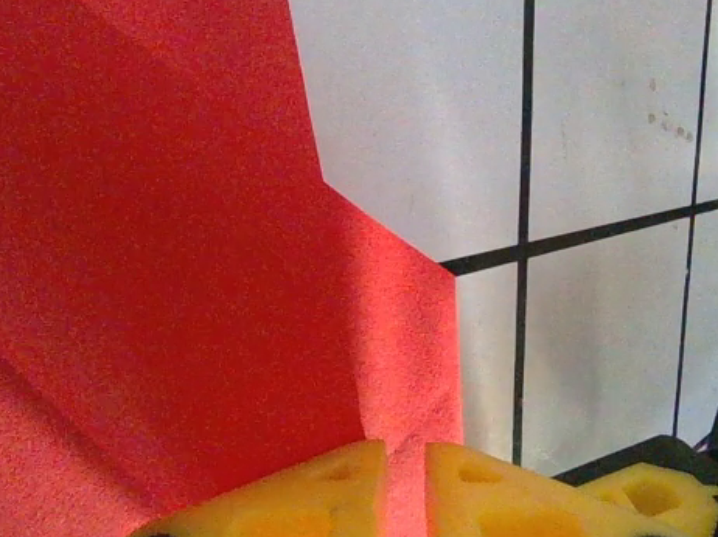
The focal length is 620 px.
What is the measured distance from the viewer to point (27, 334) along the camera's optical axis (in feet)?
0.250

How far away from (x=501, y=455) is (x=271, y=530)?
0.094 metres

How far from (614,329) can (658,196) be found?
0.148ft

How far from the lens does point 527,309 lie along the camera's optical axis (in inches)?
5.96

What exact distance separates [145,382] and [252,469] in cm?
2.3

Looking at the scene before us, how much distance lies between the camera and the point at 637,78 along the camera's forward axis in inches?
6.65

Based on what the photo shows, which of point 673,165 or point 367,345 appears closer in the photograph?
point 367,345

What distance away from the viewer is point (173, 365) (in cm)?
8.7

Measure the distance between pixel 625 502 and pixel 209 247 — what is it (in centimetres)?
10.9

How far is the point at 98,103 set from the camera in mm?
78

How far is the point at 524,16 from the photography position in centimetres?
13.3

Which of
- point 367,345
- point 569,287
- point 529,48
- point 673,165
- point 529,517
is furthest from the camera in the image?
point 673,165

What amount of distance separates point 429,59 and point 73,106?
0.067 m

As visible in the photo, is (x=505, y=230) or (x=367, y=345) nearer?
(x=367, y=345)

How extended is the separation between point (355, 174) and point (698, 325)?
179mm

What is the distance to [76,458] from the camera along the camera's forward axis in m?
0.082

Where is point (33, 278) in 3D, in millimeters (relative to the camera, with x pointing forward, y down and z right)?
(75, 1, -39)

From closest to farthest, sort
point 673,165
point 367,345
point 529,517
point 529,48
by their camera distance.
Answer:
1. point 529,517
2. point 367,345
3. point 529,48
4. point 673,165

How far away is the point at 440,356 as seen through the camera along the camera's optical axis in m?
0.125

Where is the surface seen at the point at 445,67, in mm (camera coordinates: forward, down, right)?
(120, -40, 17)

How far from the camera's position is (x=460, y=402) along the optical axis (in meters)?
0.135

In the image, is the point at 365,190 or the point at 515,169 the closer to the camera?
the point at 365,190

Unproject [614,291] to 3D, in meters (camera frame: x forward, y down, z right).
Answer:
(0.179, 0.007, 0.076)
